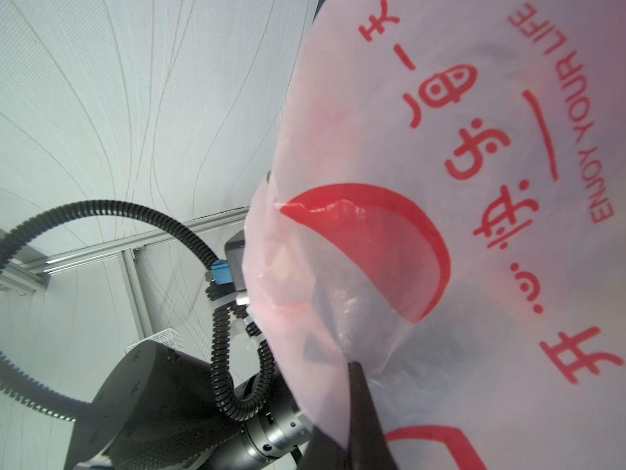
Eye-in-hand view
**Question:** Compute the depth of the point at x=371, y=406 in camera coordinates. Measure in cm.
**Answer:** 7.0 centimeters

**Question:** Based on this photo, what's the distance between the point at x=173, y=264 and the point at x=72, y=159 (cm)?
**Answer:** 38.2 centimeters

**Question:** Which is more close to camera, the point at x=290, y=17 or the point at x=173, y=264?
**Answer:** the point at x=290, y=17

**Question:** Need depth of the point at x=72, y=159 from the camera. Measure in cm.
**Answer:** 50.6 centimeters

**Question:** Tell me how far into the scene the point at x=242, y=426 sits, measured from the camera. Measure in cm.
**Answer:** 19.6 centimeters

